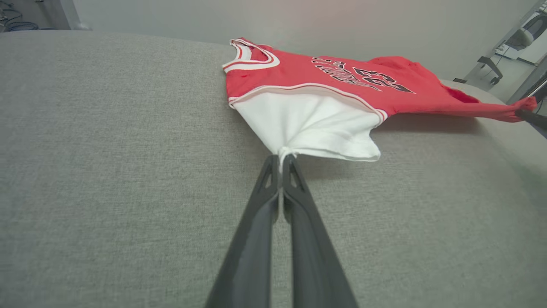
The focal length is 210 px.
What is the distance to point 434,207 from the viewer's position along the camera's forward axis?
202 mm

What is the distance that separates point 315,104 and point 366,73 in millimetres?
235

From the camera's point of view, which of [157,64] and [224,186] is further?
[157,64]

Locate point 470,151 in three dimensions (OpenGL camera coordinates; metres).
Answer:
(0.275, -0.007, -0.280)

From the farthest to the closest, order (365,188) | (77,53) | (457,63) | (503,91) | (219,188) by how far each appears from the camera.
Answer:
(503,91)
(457,63)
(77,53)
(365,188)
(219,188)

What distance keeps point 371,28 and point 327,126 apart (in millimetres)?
550

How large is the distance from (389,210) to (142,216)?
20.2 centimetres

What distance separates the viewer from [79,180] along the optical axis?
0.146 meters

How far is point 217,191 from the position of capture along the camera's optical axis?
16.4 centimetres

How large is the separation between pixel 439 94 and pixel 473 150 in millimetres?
121

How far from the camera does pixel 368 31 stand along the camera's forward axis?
570 mm

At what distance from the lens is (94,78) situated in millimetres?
214

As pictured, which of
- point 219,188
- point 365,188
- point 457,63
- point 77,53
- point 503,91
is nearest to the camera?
point 219,188

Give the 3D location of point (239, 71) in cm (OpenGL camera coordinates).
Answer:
(-4.2, 9.3, -26.0)

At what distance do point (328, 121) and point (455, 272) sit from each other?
0.554 ft

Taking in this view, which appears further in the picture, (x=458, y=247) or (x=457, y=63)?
(x=457, y=63)

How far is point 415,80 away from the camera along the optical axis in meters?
0.392

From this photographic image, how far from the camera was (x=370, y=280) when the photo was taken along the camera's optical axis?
0.150m

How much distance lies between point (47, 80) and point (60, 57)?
4.8 centimetres

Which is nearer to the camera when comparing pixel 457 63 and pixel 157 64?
pixel 157 64

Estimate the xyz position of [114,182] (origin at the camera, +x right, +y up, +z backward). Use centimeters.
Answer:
(-11.7, -2.7, -15.0)

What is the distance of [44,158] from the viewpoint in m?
0.150

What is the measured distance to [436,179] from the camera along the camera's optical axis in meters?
0.227
